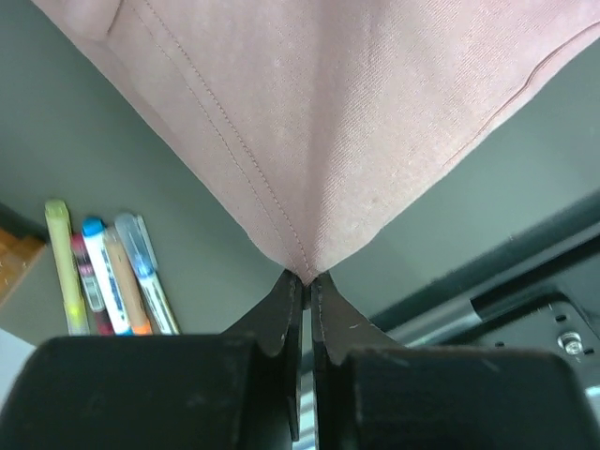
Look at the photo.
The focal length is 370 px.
[request] The spot at pixel (222, 291) is how far from the spot at pixel (441, 238) in mm? Answer in JSON.
[reply] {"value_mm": 143}
[request] What's the camera's distance to the spot at pixel (222, 291) in mm? Answer in JSON.
[reply] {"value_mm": 246}
[request] Report the depth value at the spot at pixel (486, 103). Measure in mm. Answer in JSON.
[reply] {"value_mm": 154}
[request] How far does the spot at pixel (406, 422) lie from the point of view of this shot in mm? Answer in JSON.
[reply] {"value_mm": 30}
[request] Quick sanity check: the spot at pixel (473, 336) more than 20 mm out from the camera? Answer in JSON.
[reply] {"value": true}
[request] Work out how far the spot at pixel (406, 422) is from the spot at pixel (486, 103). Measure in mm. Answer in JSON.
[reply] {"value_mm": 157}
[request] Length of the straight line joining the spot at pixel (473, 336) and the spot at pixel (52, 218) in mm? Answer in JSON.
[reply] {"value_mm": 238}
